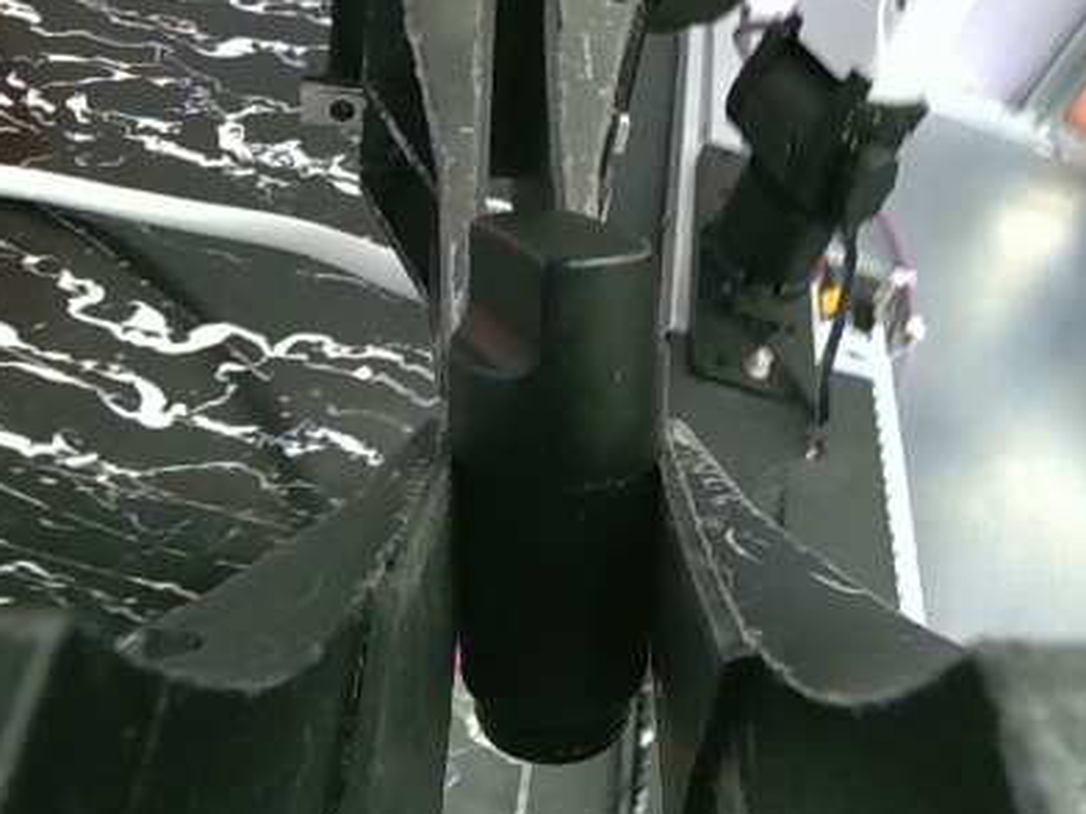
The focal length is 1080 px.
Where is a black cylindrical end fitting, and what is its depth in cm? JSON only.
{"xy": [558, 369], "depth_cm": 11.1}
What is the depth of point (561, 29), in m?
0.21
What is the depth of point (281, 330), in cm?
49.8
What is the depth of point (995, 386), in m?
0.62
